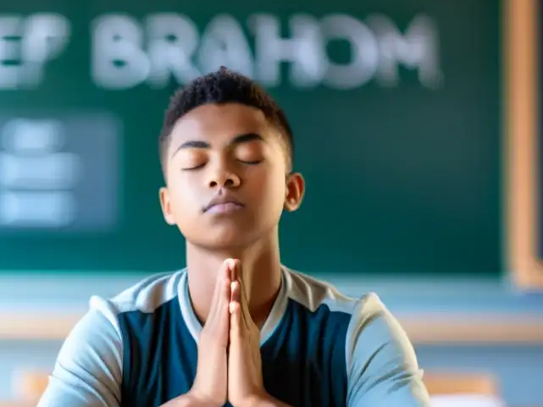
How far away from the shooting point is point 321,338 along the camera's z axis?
58.0 inches

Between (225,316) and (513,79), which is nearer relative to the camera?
(225,316)

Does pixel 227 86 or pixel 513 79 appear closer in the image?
pixel 227 86

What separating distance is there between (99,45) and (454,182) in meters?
1.54

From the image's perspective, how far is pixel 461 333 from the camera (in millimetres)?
3850

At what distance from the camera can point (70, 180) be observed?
391 centimetres

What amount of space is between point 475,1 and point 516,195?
799 millimetres

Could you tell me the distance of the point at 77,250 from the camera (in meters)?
3.90

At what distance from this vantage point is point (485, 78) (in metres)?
3.94

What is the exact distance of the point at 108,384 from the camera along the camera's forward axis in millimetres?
1436

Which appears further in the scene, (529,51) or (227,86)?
(529,51)

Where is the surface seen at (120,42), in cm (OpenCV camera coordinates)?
(-61, -65, 393)

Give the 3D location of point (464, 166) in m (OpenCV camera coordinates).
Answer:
(0.78, -0.15, 3.93)

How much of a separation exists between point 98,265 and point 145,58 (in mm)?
862

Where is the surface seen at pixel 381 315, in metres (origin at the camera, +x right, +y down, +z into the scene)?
(0.17, 0.17, 1.51)

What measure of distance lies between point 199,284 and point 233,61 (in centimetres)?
259

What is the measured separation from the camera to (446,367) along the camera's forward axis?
3940 mm

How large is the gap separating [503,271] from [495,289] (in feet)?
0.28

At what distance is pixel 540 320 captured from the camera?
3.91m

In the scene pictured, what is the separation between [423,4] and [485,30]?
0.89ft

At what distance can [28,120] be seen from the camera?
3910 millimetres
